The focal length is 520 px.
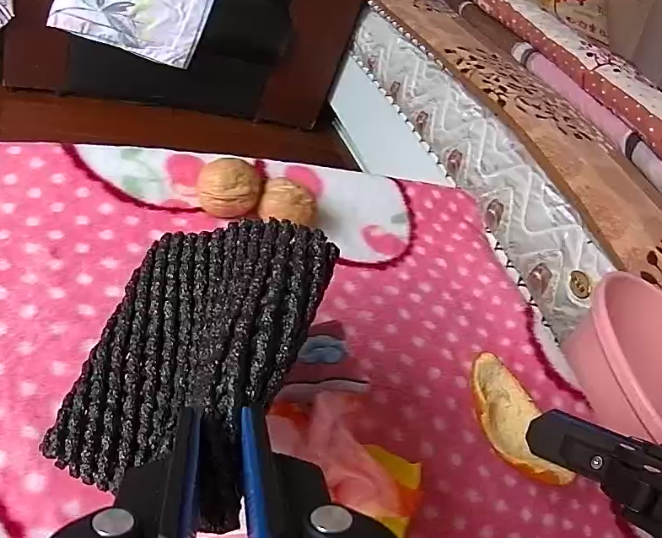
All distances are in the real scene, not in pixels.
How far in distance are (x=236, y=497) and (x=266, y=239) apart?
8.0 cm

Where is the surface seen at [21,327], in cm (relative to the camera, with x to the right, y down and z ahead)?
(-13.7, 2.6, 20.2)

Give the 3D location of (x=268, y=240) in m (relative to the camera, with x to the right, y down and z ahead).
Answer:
(-0.019, -0.009, 0.161)

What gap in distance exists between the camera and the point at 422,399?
0.897ft

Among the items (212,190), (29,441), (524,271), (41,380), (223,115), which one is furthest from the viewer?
(223,115)

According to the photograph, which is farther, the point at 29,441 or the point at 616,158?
the point at 616,158

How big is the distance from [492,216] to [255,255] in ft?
2.610

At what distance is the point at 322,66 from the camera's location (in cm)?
138.8

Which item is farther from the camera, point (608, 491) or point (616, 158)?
point (616, 158)

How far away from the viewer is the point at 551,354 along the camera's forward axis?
33.4cm

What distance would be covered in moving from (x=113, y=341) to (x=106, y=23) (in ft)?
3.987

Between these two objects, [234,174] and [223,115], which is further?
[223,115]

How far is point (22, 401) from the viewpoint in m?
0.179

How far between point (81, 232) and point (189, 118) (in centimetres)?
120.6

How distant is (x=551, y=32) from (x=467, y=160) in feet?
1.553

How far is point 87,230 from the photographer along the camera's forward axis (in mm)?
259

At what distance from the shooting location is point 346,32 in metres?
1.333

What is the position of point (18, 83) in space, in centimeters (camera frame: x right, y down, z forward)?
(-82.3, -52.4, 116.3)

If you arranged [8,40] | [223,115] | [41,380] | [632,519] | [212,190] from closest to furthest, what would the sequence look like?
1. [632,519]
2. [41,380]
3. [212,190]
4. [8,40]
5. [223,115]

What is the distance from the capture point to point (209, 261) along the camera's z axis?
163 millimetres

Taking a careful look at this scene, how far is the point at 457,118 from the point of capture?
38.78 inches

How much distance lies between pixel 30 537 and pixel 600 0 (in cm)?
261.8

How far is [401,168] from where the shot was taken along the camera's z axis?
1164 millimetres
